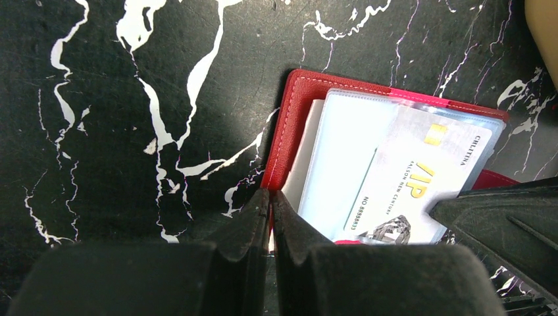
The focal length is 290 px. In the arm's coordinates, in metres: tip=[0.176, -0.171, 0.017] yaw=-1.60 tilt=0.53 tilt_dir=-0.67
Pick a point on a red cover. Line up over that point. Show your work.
Red cover: at (308, 83)
Where the gripper would land: (267, 191)
Error right in the image ≈ 0.018 m
Error up in the image ≈ 0.056 m
Image right, in the arm's axes = (cos(yaw), sin(yaw)) = (cos(-1.60), sin(-1.60)) = (-0.029, -1.000)
Image up, in the arm's axes = (-sin(yaw), cos(yaw)) = (1.000, -0.029)
Move = error right × image right + error up × image up = 0.018 × (-0.029, -1.000) + 0.056 × (1.000, -0.029) = (0.055, -0.020) m
New position = tip + move = (0.176, -0.171) + (0.055, -0.020) = (0.231, -0.191) m
Distance to move = √(0.055² + (-0.020)²) = 0.059 m
Lined up before the move (within 0.02 m)? 0.059 ≥ 0.02, so no
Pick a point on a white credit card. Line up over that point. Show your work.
White credit card: at (429, 151)
Where the gripper would land: (267, 191)
Error right in the image ≈ 0.095 m
Error up in the image ≈ 0.015 m
Image right, in the arm's axes = (cos(yaw), sin(yaw)) = (cos(-1.60), sin(-1.60)) = (-0.029, -1.000)
Image up, in the arm's axes = (-sin(yaw), cos(yaw)) = (1.000, -0.029)
Move = error right × image right + error up × image up = 0.095 × (-0.029, -1.000) + 0.015 × (1.000, -0.029) = (0.012, -0.095) m
New position = tip + move = (0.176, -0.171) + (0.012, -0.095) = (0.188, -0.266) m
Distance to move = √(0.012² + (-0.095)²) = 0.096 m
Lined up before the move (within 0.02 m)? 0.096 ≥ 0.02, so no
